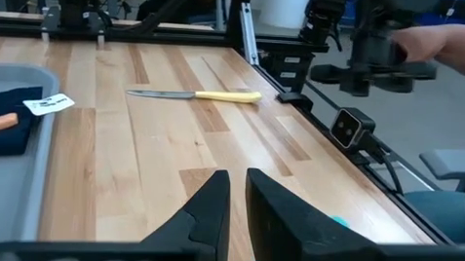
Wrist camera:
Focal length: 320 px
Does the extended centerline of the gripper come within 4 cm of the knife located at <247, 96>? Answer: no
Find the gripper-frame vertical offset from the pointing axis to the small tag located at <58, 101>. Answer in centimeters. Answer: down 4.5 cm
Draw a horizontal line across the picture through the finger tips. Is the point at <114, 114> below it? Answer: no
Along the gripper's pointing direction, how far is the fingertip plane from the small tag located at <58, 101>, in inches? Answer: 10.9 in
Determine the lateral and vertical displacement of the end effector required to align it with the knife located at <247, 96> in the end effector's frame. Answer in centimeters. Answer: right 4.7 cm, down 7.3 cm
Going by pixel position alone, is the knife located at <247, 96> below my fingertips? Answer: no
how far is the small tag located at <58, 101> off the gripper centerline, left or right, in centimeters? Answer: left 19.9 cm
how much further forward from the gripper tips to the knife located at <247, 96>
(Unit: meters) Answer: 0.413 m
